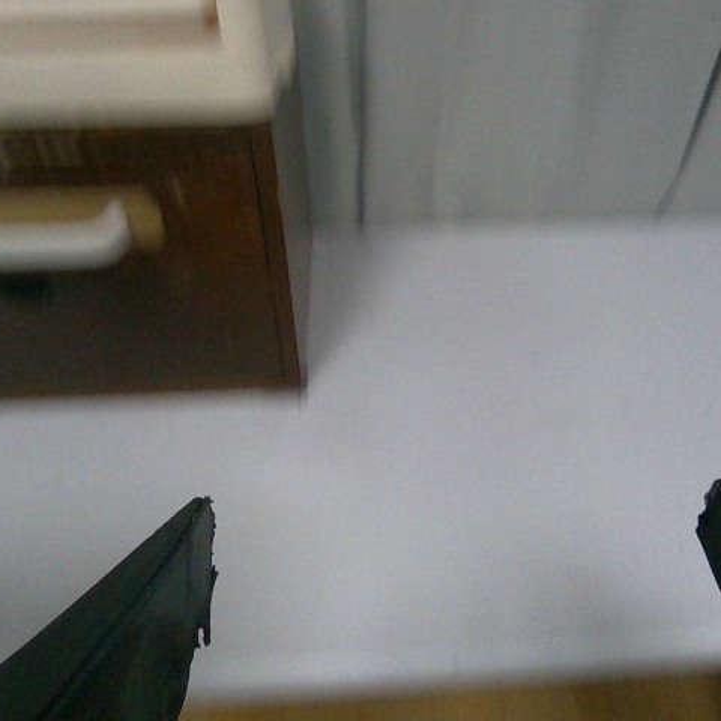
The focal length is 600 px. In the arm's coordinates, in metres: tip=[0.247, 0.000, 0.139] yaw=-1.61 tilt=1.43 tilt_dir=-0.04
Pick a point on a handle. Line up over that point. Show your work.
Handle: pixel (8, 232)
Where the gripper would land: below the picture
Error right in the picture: about -0.221 m
Error up in the picture: about 0.244 m
Picture right, in the arm's axes = (cos(yaw), sin(yaw)) = (cos(-1.61), sin(-1.61)) = (-0.039, -0.999)
Picture up, in the arm's axes = (-sin(yaw), cos(yaw)) = (0.999, -0.039)
Move = error right * picture right + error up * picture up = -0.221 * (-0.039, -0.999) + 0.244 * (0.999, -0.039) = (0.252, 0.211) m
New position = tip + move = (0.247, 0.000) + (0.252, 0.211) = (0.499, 0.211) m
Distance to move = sqrt(0.252^2 + 0.211^2) = 0.329 m
Already lined up (within 0.02 m)? 0.329 >= 0.02, so no
